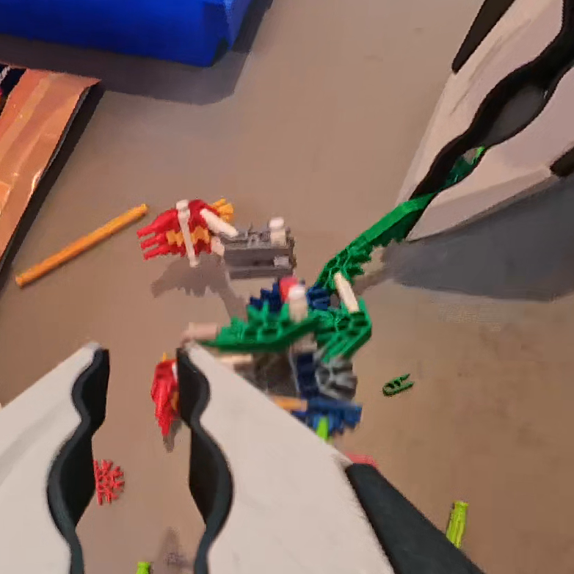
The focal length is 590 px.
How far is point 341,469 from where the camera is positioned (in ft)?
0.312

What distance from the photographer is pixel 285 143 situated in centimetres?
37.4

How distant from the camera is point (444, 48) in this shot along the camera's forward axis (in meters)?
0.403

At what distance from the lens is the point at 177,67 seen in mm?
398

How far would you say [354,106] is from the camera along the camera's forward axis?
1.265 ft
